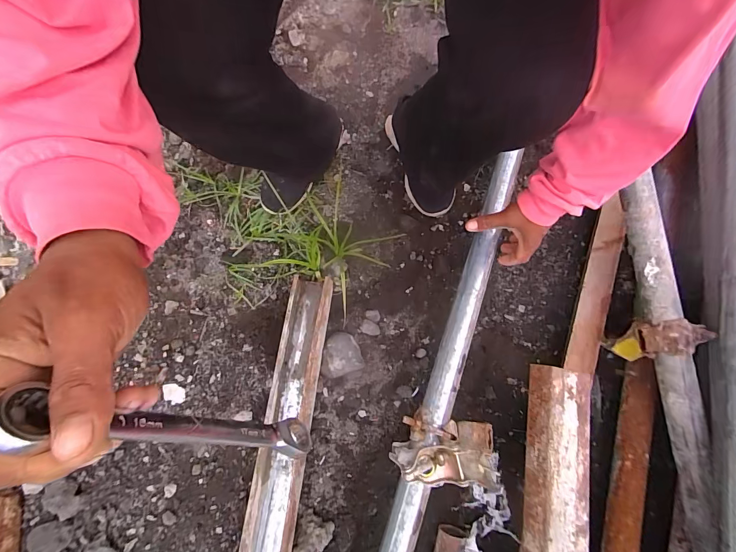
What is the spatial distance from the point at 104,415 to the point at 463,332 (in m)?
0.508

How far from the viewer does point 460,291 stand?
60.7 centimetres

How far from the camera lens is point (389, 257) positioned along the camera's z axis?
2.486ft

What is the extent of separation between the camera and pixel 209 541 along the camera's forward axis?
0.618m

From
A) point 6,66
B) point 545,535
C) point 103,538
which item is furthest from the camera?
point 103,538

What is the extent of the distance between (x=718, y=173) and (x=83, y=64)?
82.9 cm

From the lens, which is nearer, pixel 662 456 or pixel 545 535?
pixel 545 535

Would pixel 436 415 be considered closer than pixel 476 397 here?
Yes

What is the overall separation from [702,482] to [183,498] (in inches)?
33.06

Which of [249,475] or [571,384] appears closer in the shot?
[571,384]

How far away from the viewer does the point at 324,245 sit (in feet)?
2.360

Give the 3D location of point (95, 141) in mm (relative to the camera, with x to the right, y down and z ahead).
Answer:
(-171, -84, 219)

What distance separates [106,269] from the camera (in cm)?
18.8

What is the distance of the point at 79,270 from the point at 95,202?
0.204ft

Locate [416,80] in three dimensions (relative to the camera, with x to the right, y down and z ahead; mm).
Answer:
(125, -503, 897)

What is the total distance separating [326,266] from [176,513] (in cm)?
51.9

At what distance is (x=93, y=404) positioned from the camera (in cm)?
15.5

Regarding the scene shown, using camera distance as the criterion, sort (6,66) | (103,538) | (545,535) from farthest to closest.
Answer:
(103,538)
(545,535)
(6,66)

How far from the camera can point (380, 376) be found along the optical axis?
699mm

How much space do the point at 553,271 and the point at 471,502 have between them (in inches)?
19.03

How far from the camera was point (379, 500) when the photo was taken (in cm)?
65.3

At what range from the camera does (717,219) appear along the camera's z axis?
55.9 cm

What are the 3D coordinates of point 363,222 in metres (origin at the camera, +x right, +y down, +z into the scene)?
(-0.010, -0.121, 0.791)
